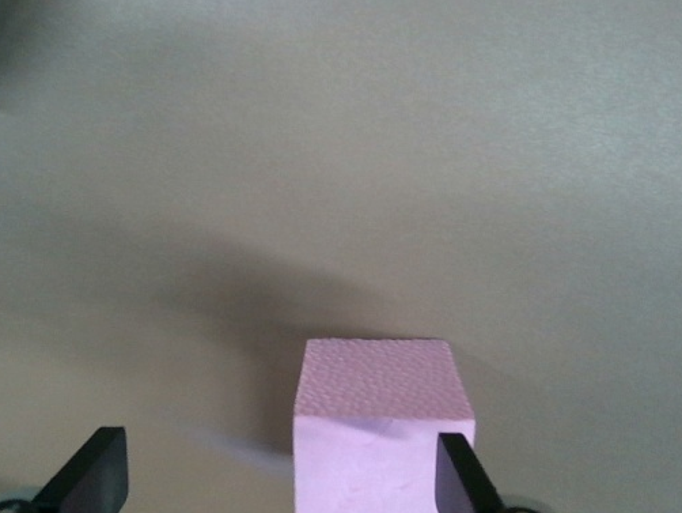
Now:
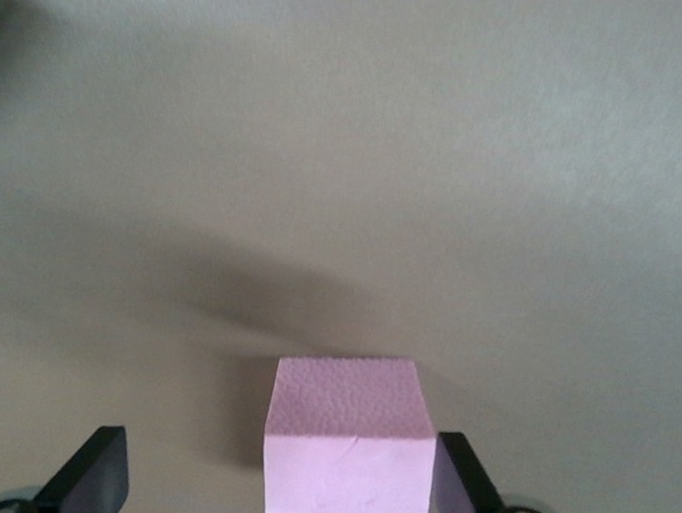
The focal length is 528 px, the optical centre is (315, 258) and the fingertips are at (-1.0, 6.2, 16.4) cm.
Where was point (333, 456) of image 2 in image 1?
[366, 438]
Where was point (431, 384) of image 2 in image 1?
[466, 365]
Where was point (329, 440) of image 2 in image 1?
[361, 421]
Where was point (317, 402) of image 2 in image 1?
[348, 382]
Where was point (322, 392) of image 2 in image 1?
[353, 373]
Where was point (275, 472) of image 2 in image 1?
[305, 455]
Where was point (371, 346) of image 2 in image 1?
[402, 328]
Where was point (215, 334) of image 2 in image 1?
[237, 321]
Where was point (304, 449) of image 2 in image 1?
[336, 431]
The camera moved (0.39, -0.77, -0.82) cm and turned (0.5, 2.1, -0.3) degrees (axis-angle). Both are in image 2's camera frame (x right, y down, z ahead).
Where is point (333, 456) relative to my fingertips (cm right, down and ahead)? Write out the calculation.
Same point in image 1: (366, 438)
Lens distortion: small
Without the rotation = (366, 438) rotated by (-0.5, -2.1, 0.3) degrees = (346, 443)
Shift in x = 346 − 333 = 13 px
Pixels from centre = 346 − 315 = 31 px
Depth = (focal length × move right − pixels from centre × move ahead) / shift = (528 × 0.39 − 31 × (-0.82)) / 13 = (205.92 − (-25.42)) / 13 = 231.34 / 13 = 17.8 cm
Right of the camera = (x − centre x) × depth / focal length = (333 − 315) × 17.8 / 528 = 0.6 cm
Down from the camera = (y − centre y) × depth / focal length = (456 − 258) × 17.8 / 528 = 6.7 cm
Offset = (right, down, depth) − fingertips = (0.6, 6.7, 17.8) − (-1.0, 6.2, 16.4) = (1.6, 0.5, 1.4) cm
If I closed now, would that point be between the fingertips? maybe
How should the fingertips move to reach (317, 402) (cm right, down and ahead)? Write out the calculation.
Same point in image 1: (348, 382)
Lens distortion: small
Without the rotation = (348, 382) rotated by (-0.5, -2.1, 0.3) degrees = (328, 387)
Shift in y = 387 − 402 = -15 px
Pixels from centre = 387 − 258 = 129 px
Depth = (focal length × move down − pixels from centre × move ahead) / shift = (528 × (-0.77) − 129 × (-0.82)) / (-15) = (-406.56 − (-105.78)) / (-15) = -300.78 / (-15) = 20.1 cm
Right of the camera = (x − centre x) × depth / focal length = (317 − 315) × 20.1 / 528 = 0.1 cm
Down from the camera = (y − centre y) × depth / focal length = (402 − 258) × 20.1 / 528 = 5.5 cm
Offset = (right, down, depth) − fingertips = (0.1, 5.5, 20.1) − (-1.0, 6.2, 16.4) = (1.1, -0.7, 3.7) cm
If I closed now, would that point be between the fingertips? no
